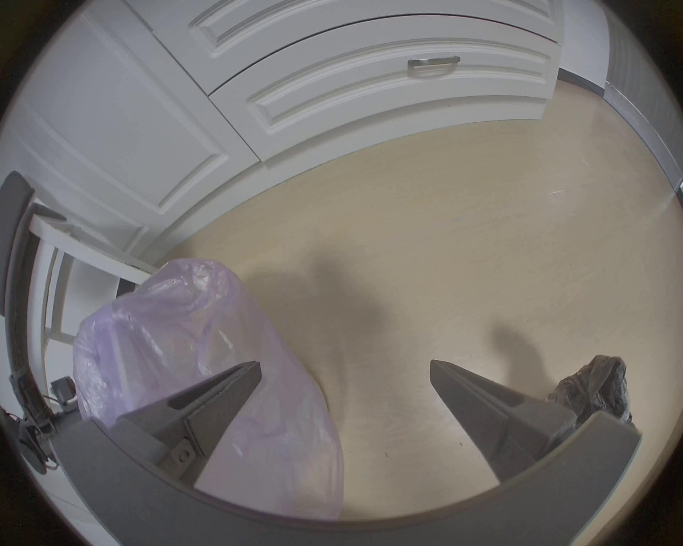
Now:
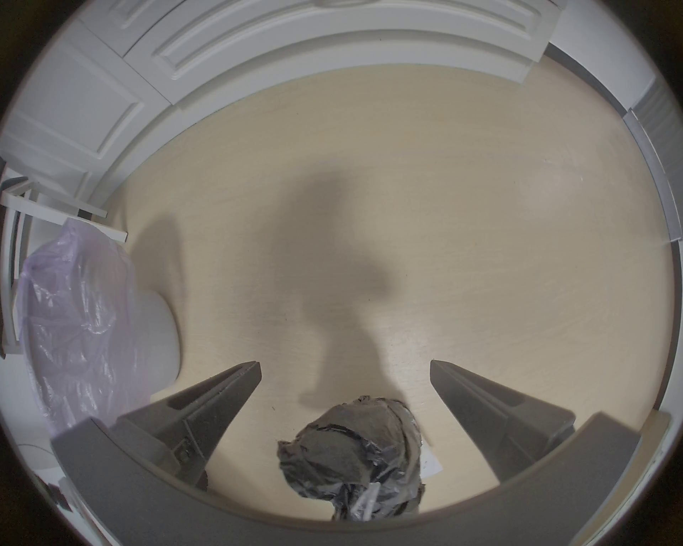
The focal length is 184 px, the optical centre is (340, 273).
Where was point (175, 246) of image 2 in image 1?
[308, 306]
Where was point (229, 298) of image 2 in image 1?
[408, 349]
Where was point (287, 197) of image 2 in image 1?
[442, 249]
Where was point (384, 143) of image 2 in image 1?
[494, 198]
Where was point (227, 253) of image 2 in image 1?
[393, 306]
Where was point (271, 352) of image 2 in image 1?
hidden
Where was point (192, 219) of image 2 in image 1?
[329, 276]
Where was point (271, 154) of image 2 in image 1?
[406, 212]
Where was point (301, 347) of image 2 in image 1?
[490, 372]
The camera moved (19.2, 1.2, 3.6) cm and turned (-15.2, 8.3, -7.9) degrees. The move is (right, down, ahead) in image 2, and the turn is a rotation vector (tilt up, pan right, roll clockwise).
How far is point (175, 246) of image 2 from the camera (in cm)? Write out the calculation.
Match in image 1: (308, 306)
Lens distortion: too large to triangulate
Depth ≈ 25.3 cm
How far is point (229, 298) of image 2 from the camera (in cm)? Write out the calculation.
Match in image 1: (408, 349)
Lens distortion: too large to triangulate
Depth ≈ 22.1 cm
